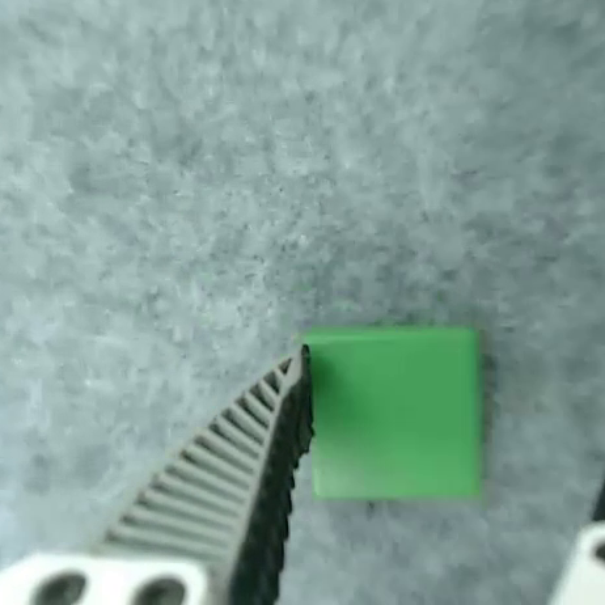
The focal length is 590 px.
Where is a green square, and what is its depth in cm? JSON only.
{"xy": [394, 413], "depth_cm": 12.5}
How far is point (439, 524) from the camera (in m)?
0.135
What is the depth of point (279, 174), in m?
0.126
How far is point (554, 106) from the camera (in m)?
0.124
